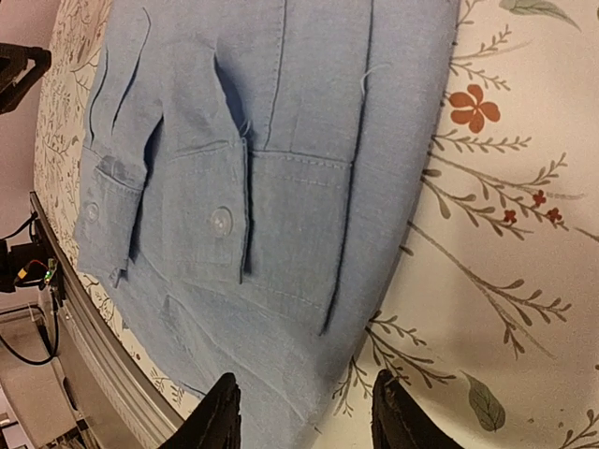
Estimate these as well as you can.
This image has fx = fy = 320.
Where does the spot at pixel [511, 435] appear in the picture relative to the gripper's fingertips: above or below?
The spot at pixel [511, 435] appears below the gripper's fingertips in the picture.

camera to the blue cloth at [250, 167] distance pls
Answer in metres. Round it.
Approximately 0.12 m.

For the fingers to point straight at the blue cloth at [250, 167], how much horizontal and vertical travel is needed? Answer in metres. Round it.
Move 0.02 m to the left and 0.06 m up to align with the blue cloth at [250, 167].

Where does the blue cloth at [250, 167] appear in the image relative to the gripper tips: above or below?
The blue cloth at [250, 167] appears above the gripper tips in the image.

